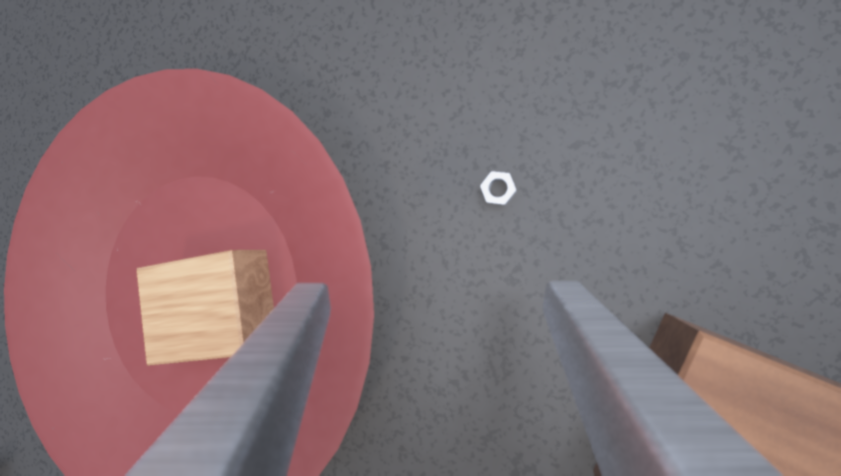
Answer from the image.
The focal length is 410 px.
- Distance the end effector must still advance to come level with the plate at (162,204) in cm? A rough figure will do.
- 8 cm
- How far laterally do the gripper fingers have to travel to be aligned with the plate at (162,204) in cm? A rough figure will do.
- 11 cm left
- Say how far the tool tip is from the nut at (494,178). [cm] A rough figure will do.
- 5 cm
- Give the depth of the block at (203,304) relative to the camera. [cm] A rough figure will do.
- 14 cm
